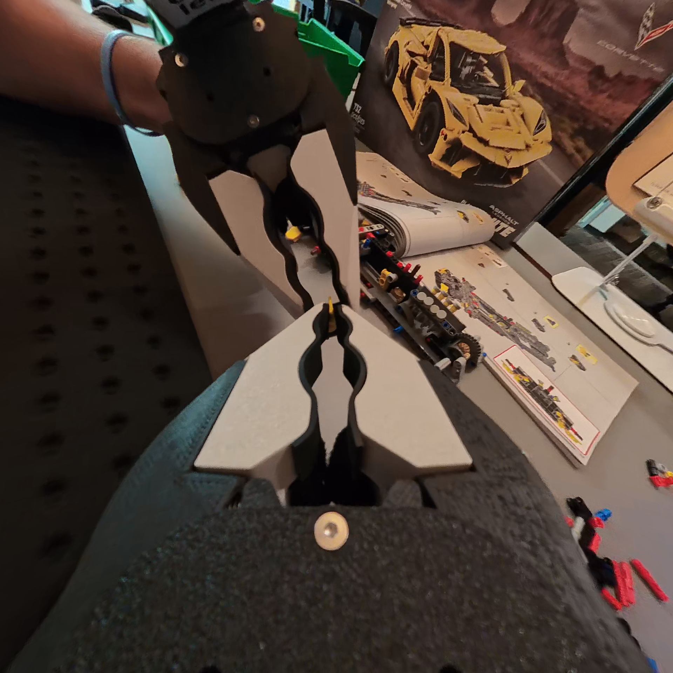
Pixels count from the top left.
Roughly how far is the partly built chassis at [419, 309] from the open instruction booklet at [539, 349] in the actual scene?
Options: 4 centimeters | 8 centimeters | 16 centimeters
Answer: 16 centimeters
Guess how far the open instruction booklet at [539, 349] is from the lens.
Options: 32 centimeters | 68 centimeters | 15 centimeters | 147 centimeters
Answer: 32 centimeters
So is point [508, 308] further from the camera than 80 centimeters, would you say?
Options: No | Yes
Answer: No
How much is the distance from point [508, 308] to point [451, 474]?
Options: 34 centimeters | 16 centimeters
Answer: 34 centimeters
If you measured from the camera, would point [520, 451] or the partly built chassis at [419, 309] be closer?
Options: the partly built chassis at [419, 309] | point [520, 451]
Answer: point [520, 451]
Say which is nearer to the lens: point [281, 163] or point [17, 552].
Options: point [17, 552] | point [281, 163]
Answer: point [17, 552]
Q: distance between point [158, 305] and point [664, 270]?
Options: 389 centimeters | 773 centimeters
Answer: 389 centimeters
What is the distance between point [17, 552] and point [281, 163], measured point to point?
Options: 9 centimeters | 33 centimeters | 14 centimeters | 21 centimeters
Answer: 21 centimeters
